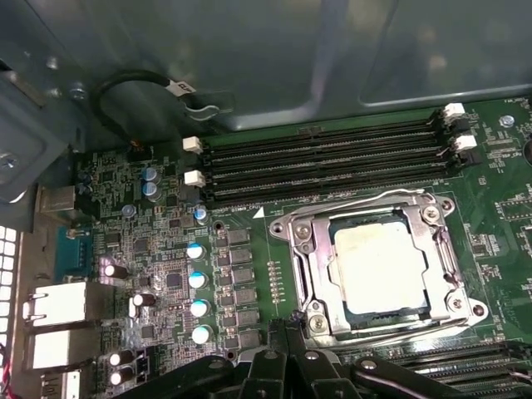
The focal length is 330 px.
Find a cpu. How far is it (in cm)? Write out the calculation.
Location: (381, 268)
Endpoints: (330, 275), (424, 260)
Span in the image = √((424 - 330)² + (275 - 260)²) = 95 px
Real span ≈ 4.9 cm
Distance = focal length · real span / span in the image = 330 · 4.9 / 95 = 17.0 cm
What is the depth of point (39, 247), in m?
0.157
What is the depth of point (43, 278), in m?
0.157
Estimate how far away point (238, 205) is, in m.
0.187
